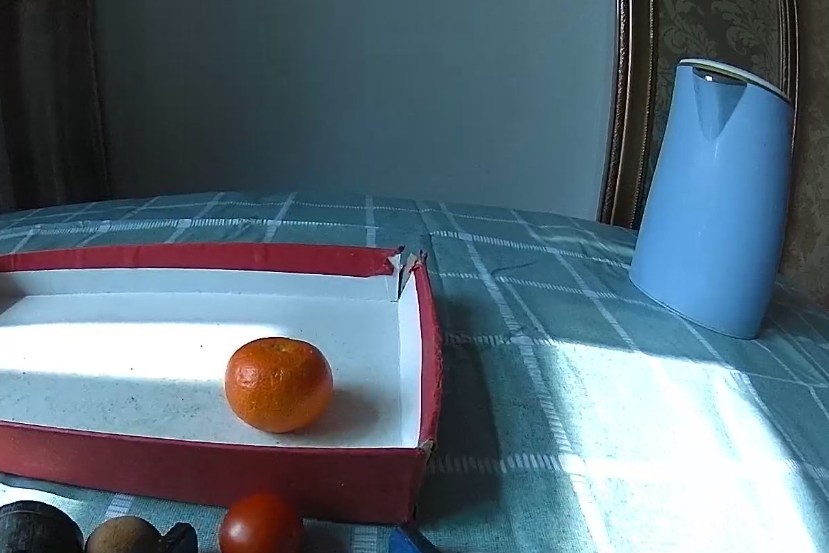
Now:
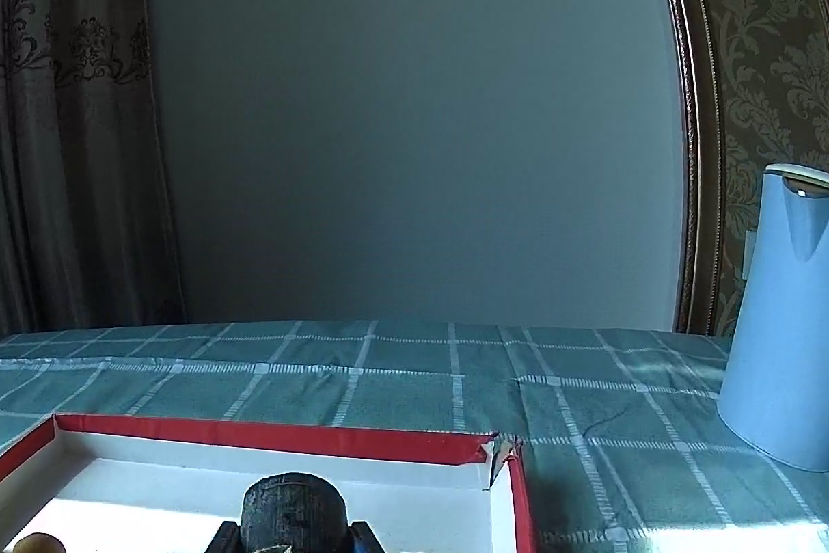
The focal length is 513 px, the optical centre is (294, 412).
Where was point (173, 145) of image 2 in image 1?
[106, 48]
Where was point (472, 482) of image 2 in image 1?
[381, 294]
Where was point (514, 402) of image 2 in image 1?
[425, 247]
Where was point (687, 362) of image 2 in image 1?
[601, 240]
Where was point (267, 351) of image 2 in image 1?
[190, 213]
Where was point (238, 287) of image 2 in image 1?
[164, 183]
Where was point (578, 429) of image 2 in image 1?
[486, 270]
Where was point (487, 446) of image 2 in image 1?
[394, 259]
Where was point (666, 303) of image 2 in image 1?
[589, 207]
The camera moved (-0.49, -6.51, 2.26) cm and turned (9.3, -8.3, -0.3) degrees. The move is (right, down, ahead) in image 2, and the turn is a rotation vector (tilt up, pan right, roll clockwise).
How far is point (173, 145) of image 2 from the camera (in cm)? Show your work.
In image 1: (106, 48)
Lens distortion: too large to triangulate
Depth ≈ 120.0 cm
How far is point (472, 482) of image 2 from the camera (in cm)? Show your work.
In image 1: (381, 294)
Lens distortion: too large to triangulate
Depth ≈ 29.0 cm
